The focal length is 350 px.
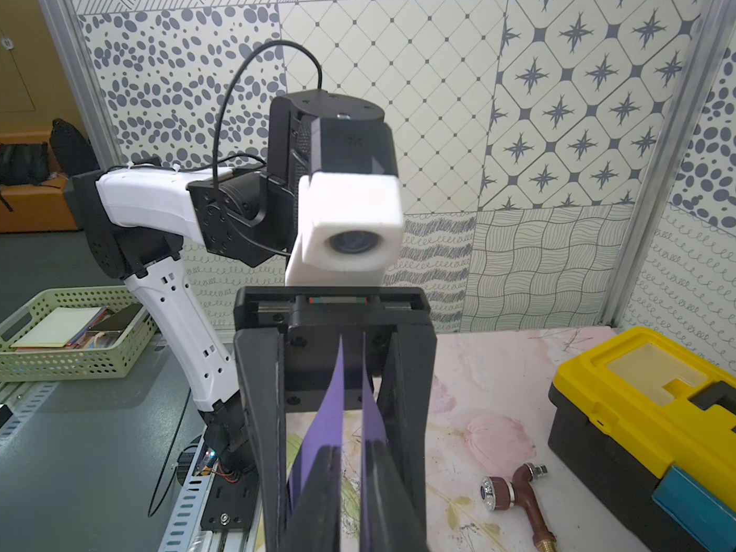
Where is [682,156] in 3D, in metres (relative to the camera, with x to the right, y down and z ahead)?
(0.567, -0.204, 0.662)

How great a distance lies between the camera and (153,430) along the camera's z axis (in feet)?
1.994

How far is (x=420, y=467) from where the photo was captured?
0.143 meters

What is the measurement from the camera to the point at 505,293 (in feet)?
2.712

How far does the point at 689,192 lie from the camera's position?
0.658 meters

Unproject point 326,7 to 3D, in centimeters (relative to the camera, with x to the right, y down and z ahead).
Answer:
(-6.6, -39.2, 52.8)

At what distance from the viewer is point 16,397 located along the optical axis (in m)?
0.659

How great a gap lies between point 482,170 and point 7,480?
0.940 meters

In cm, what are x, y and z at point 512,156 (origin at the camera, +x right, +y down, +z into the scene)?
(26.8, -21.1, 66.7)

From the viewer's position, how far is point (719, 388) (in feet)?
1.503

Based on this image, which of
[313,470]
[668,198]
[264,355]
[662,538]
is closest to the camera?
[313,470]

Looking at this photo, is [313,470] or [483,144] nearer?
[313,470]

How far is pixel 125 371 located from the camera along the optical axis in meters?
0.697

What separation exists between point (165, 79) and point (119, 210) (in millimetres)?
330

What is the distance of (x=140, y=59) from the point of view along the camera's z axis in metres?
0.550

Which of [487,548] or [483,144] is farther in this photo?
[483,144]

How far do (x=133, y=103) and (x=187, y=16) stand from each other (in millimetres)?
173

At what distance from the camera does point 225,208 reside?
25.9 cm

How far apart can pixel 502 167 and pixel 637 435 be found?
442 mm

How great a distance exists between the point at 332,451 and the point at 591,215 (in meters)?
0.816

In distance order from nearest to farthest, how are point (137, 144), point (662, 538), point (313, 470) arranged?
point (313, 470), point (662, 538), point (137, 144)

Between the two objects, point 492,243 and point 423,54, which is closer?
point 423,54

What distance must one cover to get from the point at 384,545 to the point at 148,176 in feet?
1.203
